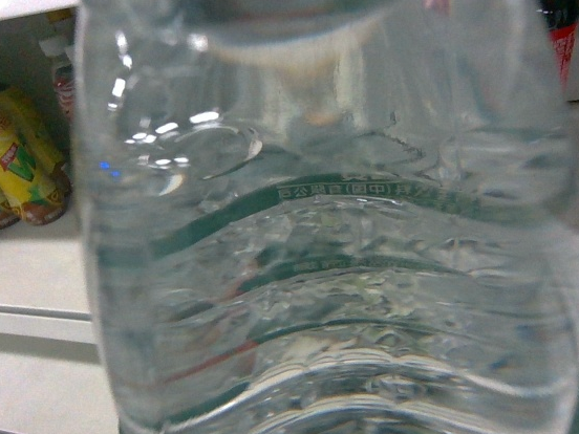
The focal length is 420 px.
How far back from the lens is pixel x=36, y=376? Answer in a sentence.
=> That's 27.6 inches.
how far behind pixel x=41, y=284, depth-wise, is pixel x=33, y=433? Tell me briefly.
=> Looks like 5.2 inches.
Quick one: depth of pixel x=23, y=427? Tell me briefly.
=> About 24.8 inches from the camera.
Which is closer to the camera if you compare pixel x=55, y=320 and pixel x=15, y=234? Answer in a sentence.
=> Pixel x=55, y=320 is in front.
